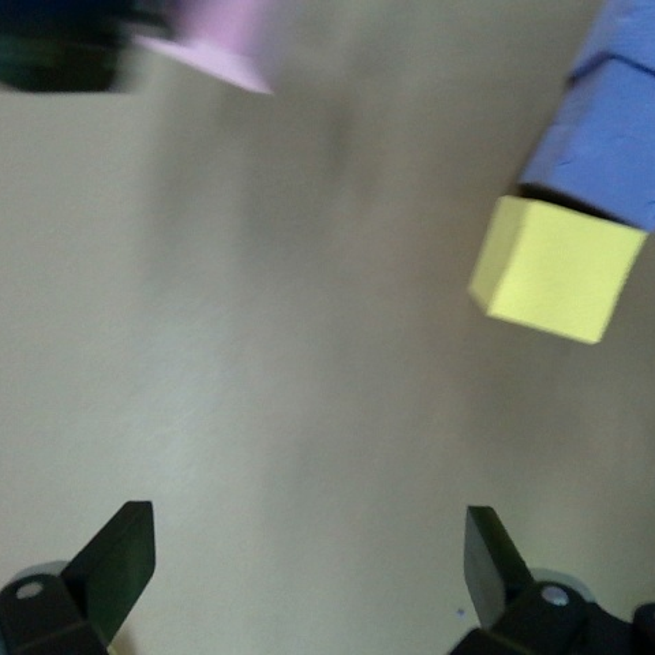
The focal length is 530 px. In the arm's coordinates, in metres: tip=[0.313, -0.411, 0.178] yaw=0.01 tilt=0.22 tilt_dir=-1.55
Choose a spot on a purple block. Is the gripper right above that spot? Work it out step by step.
Purple block: at (625, 143)
Where the gripper would land: (327, 339)
Offset right in the picture ≈ 0.147 m
Offset up in the picture ≈ 0.117 m
Picture right, in the arm's axes = (cos(yaw), sin(yaw)) = (cos(0.01), sin(0.01)) = (1.000, 0.010)
Picture up, in the arm's axes = (-sin(yaw), cos(yaw)) = (-0.010, 1.000)
Move = offset right * picture right + offset up * picture up = 0.147 * (1.000, 0.010) + 0.117 * (-0.010, 1.000) = (0.146, 0.118) m
Target = tip + move = (0.313, -0.411) + (0.146, 0.118) = (0.459, -0.293) m
Distance to move = sqrt(0.146^2 + 0.118^2) = 0.188 m
Lined up (within 0.02 m)? 0.188 >= 0.02, so no
